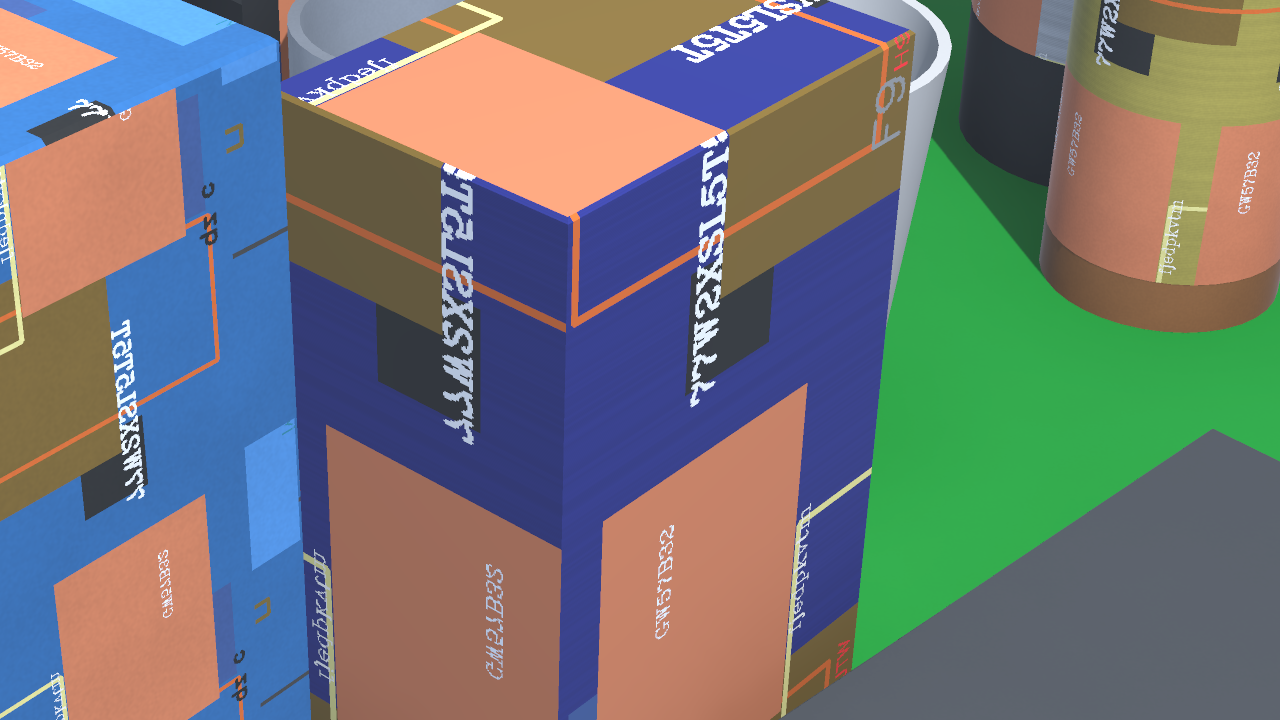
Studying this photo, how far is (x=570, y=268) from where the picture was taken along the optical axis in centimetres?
41.1

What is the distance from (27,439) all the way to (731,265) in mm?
162

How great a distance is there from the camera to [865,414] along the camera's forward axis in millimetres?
513

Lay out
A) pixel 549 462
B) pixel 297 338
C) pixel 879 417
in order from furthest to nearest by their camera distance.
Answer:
1. pixel 879 417
2. pixel 297 338
3. pixel 549 462

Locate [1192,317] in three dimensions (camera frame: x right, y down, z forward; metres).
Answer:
(0.149, -0.011, 0.680)

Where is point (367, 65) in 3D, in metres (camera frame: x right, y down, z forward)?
(-0.049, -0.053, 0.450)

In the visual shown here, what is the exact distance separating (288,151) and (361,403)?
49 mm

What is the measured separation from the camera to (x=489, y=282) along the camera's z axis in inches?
16.69

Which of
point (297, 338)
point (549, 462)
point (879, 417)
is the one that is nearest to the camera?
point (549, 462)

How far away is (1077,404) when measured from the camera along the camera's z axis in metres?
0.651

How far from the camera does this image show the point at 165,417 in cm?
34.1

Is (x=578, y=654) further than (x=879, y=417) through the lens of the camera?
No

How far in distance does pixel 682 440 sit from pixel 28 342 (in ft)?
0.551

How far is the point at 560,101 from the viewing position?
0.441m

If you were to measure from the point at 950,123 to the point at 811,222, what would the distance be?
32.7 centimetres

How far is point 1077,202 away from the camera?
2.232ft

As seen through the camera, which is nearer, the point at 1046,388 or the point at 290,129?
the point at 290,129

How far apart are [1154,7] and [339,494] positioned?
0.272 m

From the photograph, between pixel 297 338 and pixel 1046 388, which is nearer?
pixel 297 338

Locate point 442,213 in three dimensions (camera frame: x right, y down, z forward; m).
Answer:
(-0.033, -0.025, 0.425)

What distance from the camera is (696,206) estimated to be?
0.434 meters

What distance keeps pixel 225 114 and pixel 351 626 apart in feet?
0.604

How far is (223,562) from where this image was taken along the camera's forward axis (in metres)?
0.363
